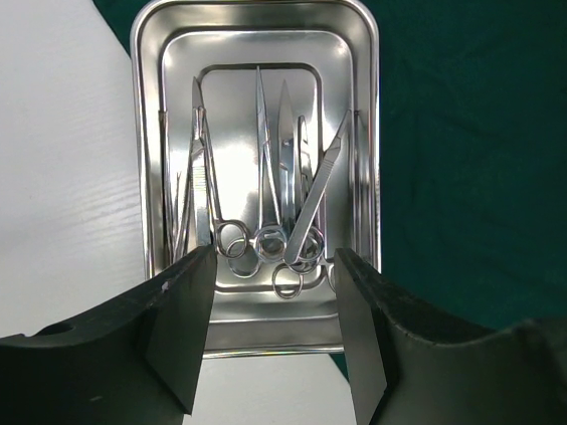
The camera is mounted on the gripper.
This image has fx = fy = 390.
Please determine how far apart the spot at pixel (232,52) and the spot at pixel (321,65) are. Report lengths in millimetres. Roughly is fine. about 67 millimeters
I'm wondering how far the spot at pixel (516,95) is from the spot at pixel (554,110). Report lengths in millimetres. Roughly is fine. about 34 millimeters
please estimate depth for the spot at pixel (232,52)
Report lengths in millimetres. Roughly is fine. about 291 millimeters
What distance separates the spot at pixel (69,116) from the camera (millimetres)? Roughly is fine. about 292 millimeters
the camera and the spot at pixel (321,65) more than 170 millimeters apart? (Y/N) Y
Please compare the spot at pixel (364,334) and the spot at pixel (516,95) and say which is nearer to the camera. the spot at pixel (364,334)
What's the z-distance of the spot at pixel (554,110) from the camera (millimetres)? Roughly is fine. about 305 millimeters
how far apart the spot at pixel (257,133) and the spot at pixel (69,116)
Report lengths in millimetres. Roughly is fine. about 140 millimeters
